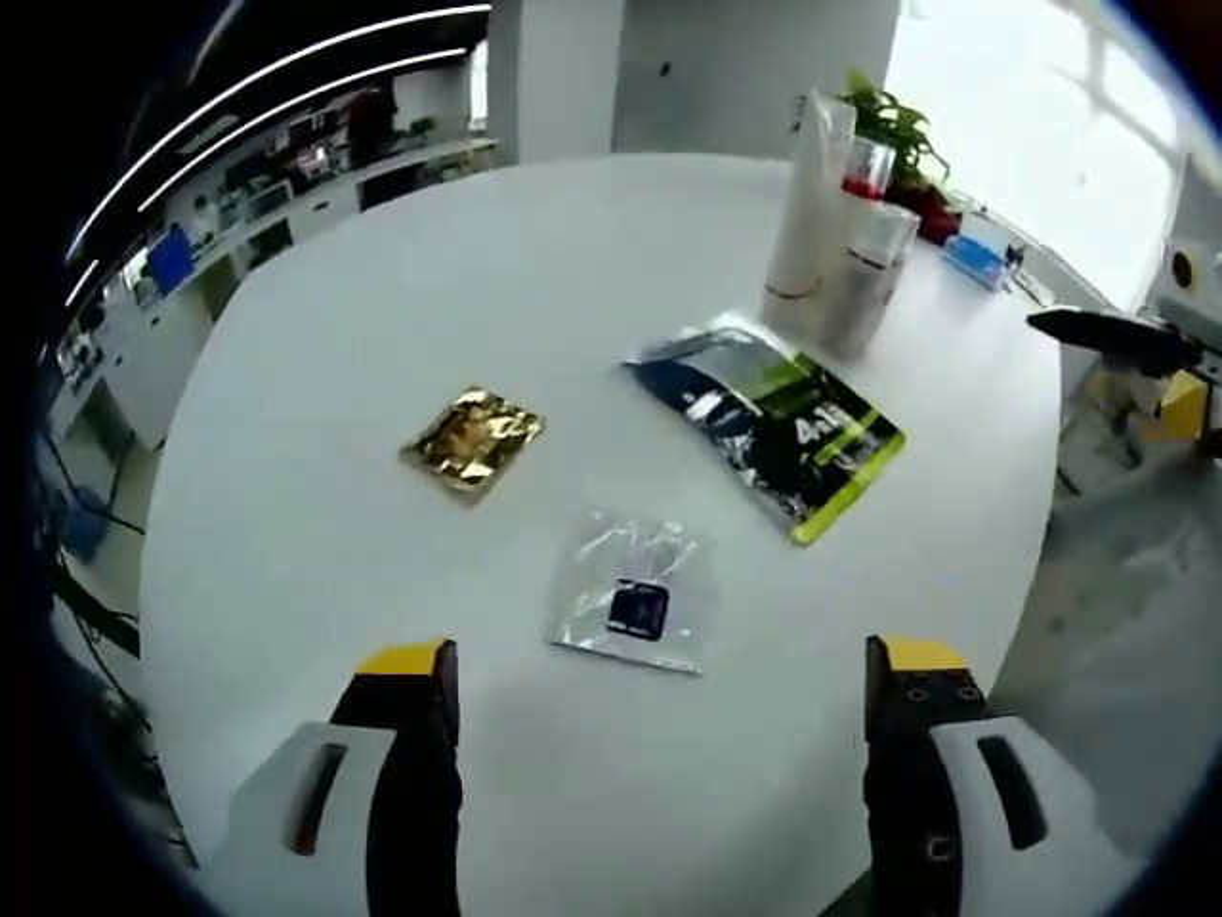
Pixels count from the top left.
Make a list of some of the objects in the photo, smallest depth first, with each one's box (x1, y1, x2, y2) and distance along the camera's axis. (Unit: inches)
1. clear plastic bag: [544, 510, 716, 674], 6.2 in
2. gold foil packet: [399, 386, 544, 502], 7.9 in
3. white tube: [766, 92, 855, 308], 8.5 in

